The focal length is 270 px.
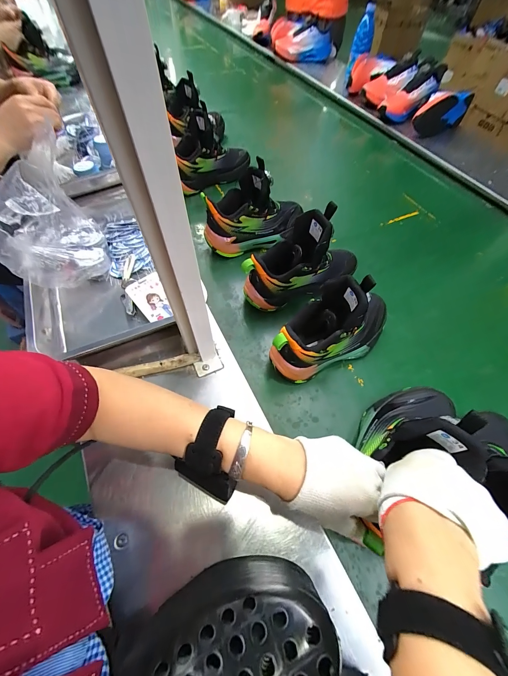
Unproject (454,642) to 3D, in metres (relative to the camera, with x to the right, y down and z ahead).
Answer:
(0.105, 0.159, 0.141)

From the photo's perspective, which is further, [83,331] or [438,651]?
[83,331]

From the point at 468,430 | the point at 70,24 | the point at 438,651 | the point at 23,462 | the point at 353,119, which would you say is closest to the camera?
the point at 70,24

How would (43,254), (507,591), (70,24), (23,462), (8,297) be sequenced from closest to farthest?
(70,24)
(23,462)
(507,591)
(43,254)
(8,297)

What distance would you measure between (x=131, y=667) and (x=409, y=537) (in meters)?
0.304

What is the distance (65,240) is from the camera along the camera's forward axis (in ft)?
1.526

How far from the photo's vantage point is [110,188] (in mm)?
633

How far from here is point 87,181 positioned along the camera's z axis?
1.994ft

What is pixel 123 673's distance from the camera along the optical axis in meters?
0.264

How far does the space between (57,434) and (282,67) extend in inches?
62.34

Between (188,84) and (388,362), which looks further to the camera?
(188,84)

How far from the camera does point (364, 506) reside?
0.783 feet

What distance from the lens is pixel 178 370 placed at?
42.0 cm

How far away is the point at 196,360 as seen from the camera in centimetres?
41.8

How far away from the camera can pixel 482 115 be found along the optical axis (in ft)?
5.924

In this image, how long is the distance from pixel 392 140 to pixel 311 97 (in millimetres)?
451

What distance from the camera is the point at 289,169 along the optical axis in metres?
0.951

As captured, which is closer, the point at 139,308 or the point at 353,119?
the point at 139,308

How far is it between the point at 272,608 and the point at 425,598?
0.105m

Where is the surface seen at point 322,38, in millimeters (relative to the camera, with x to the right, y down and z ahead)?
(259, -1142, 1029)

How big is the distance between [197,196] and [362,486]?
0.706 m

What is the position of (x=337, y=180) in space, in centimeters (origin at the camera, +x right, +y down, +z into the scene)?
(31.4, -59.2, 101.5)

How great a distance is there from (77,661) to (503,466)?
15.60 inches
